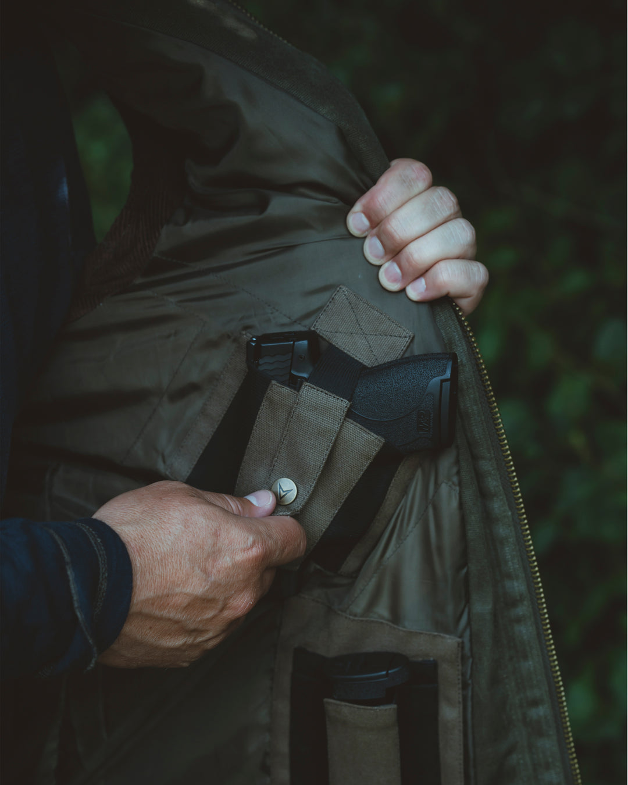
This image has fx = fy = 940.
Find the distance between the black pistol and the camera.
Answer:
544 mm
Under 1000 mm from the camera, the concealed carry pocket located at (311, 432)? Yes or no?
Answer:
Yes
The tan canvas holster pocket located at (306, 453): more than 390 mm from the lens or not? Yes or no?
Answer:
Yes
